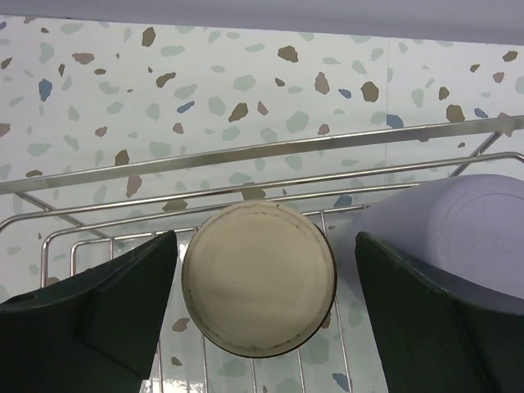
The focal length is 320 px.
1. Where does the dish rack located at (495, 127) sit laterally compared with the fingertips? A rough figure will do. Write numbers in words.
eleven centimetres right
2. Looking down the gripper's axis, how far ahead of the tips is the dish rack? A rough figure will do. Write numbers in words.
four centimetres
